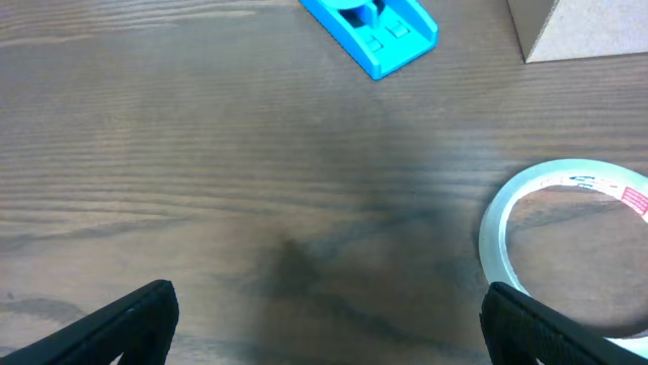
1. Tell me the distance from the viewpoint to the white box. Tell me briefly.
That's 18.9 centimetres.
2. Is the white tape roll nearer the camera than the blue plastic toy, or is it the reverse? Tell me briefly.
The closer one is the white tape roll.
